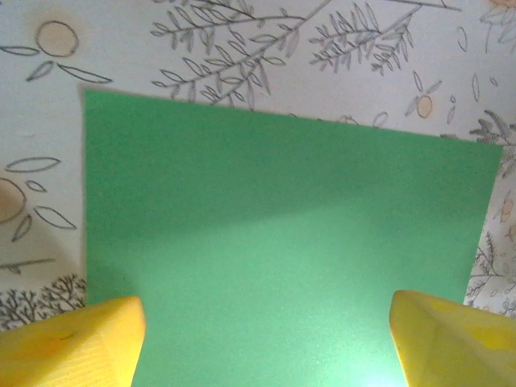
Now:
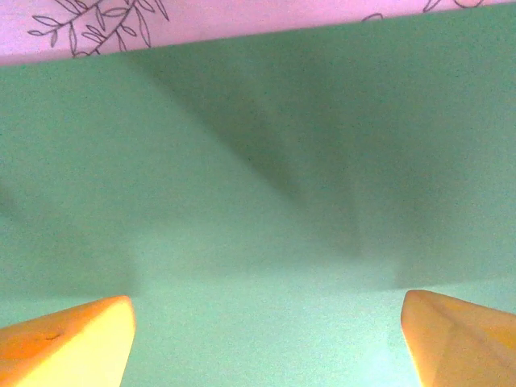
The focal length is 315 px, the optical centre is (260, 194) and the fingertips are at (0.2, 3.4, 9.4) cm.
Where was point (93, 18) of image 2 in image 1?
[213, 81]
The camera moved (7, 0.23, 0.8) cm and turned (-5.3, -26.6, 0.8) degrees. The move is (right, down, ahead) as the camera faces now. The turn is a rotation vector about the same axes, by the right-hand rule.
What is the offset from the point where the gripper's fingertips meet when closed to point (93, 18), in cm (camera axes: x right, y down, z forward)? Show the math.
Match in image 1: (213, 81)
Lens distortion: small
With the camera's turn undone = (213, 81) rotated by (5.3, 26.6, -0.8) degrees = (362, 41)
Parallax in x = 362 − 93 = 269 px
Pixels from centre = 362 − 260 = 102 px
Depth = (focal length × move right − pixels from centre × move ahead) / parallax = (315 × 7 − 102 × 0.8) / 269 = (2205 − 81.6) / 269 = 2123.4 / 269 = 7.9 cm
Right of the camera = (x − centre x) × depth / focal length = (93 − 260) × 7.9 / 315 = -4.2 cm
Down from the camera = (y − centre y) × depth / focal length = (18 − 194) × 7.9 / 315 = -4.4 cm
From the fingertips = (right, down, depth) − fingertips = (-4.2, -4.4, 7.9) − (0.2, 3.4, 9.4) = (-4.4, -7.8, -1.5) cm
Would closing now pinch that exact spot? no
